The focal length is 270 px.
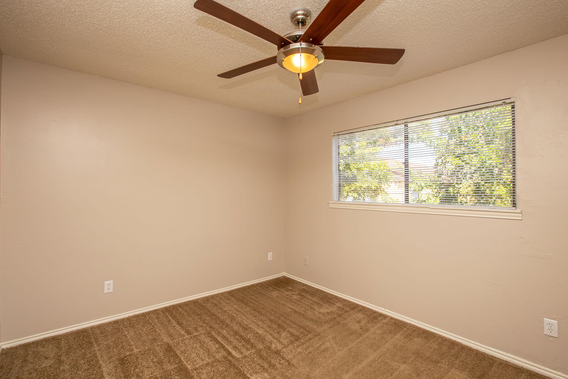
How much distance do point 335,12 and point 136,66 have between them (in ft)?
6.63

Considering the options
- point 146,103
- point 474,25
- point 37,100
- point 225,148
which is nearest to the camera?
point 474,25

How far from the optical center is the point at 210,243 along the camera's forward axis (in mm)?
3400

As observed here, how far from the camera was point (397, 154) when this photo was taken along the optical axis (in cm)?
287

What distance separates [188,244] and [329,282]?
1853mm

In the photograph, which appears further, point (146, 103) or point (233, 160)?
point (233, 160)

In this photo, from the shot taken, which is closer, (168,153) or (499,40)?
(499,40)

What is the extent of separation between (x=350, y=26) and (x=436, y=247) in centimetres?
205

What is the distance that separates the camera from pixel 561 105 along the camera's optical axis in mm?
1933

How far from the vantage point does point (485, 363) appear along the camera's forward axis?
2.05m

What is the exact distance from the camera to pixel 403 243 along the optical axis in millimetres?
2752

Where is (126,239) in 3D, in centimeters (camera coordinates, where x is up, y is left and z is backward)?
(-53, 165, -279)

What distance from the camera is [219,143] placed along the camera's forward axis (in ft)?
11.5

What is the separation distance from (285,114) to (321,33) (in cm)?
262

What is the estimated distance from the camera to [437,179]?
8.41 feet

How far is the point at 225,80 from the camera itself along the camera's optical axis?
106 inches

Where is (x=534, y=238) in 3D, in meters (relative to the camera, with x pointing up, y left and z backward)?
(-0.37, -1.90, -2.03)

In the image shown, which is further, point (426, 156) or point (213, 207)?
point (213, 207)

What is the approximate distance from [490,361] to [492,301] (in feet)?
1.47

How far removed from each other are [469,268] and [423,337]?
74cm

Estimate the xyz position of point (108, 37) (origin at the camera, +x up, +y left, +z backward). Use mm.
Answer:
(1122, 1297, -1969)

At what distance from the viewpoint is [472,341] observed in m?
2.28

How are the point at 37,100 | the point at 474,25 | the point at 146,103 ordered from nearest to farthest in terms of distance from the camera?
the point at 474,25
the point at 37,100
the point at 146,103
